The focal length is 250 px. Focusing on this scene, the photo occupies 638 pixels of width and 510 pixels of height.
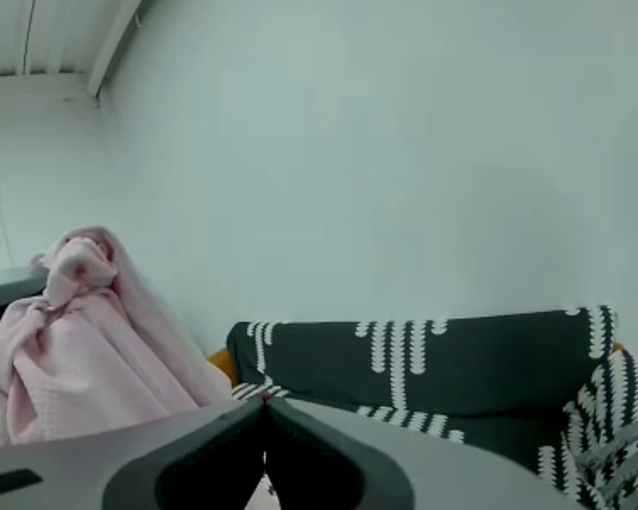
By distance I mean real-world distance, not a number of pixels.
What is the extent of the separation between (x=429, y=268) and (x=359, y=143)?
44.1cm

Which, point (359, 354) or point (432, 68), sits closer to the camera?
point (432, 68)

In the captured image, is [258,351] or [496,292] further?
[258,351]

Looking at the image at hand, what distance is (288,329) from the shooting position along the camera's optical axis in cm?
108.7

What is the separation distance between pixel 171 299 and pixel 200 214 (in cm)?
72.3

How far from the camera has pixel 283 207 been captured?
3.233ft

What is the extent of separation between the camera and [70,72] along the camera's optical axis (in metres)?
1.213

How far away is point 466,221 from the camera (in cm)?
70.2

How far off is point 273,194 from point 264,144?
0.201 metres

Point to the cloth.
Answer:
(85,344)

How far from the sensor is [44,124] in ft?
3.605

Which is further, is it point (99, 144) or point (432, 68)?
point (99, 144)

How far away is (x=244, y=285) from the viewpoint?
3.880 feet

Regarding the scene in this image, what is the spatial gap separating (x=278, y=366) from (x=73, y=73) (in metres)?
2.711

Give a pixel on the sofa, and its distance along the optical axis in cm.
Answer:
(432, 356), 75.2 cm

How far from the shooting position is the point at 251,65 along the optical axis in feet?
2.955

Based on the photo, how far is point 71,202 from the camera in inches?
49.10

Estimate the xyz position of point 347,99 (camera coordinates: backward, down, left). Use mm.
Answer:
(-777, -501, -108)

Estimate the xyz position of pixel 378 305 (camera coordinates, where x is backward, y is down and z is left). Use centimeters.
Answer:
(-88.3, 17.3, -20.7)
